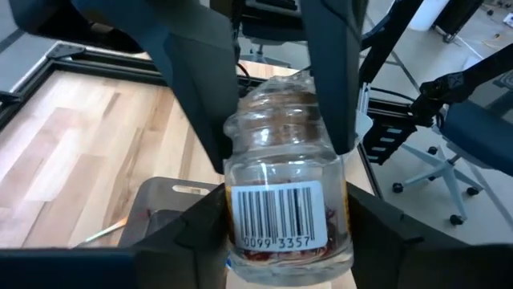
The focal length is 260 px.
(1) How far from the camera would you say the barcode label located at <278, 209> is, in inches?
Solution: The barcode label located at <278, 209> sits about 2.8 inches away.
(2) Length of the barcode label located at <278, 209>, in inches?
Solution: 1.1 inches or so.
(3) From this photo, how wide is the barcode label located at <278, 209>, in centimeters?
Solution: Approximately 1.8 centimeters.
